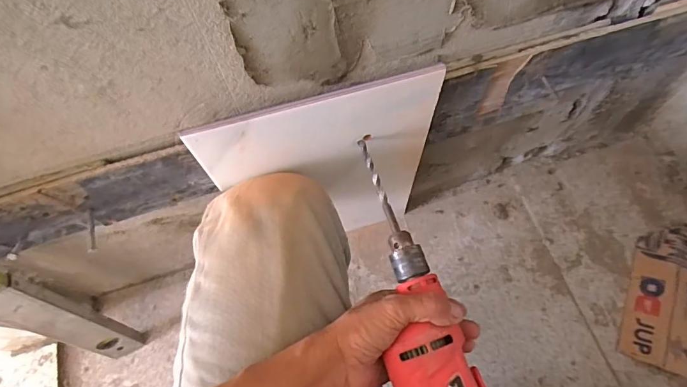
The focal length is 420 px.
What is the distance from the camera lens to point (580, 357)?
0.647 metres

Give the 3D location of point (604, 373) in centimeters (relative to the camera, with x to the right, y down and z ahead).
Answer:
(39.6, 27.2, 63.8)

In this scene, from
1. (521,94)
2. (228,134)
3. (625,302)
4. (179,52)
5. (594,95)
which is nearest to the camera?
(179,52)

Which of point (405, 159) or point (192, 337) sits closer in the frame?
point (192, 337)

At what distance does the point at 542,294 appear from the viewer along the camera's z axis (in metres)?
0.683

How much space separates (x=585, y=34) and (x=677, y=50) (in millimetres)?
188

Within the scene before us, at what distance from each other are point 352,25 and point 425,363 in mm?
286

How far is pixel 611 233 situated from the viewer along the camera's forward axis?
2.351ft

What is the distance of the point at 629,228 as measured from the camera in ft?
2.375

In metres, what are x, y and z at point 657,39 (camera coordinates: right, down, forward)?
(0.365, -0.178, 0.478)

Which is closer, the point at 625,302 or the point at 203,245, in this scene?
the point at 203,245

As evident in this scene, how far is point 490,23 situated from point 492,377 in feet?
1.658

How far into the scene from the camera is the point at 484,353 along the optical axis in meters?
0.646

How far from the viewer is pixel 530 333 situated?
660mm

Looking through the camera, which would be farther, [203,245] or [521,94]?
[521,94]

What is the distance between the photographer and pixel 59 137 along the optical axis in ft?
1.171

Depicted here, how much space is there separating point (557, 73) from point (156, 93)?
0.423 meters

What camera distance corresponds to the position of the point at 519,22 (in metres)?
0.399

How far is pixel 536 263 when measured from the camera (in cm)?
70.3

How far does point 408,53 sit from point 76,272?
51.7 centimetres

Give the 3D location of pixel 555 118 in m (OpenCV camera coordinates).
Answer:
(0.323, -0.115, 0.634)

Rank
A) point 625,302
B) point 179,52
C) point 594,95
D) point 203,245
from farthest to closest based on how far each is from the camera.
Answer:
point 625,302
point 594,95
point 203,245
point 179,52

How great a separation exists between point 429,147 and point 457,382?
1.008 feet
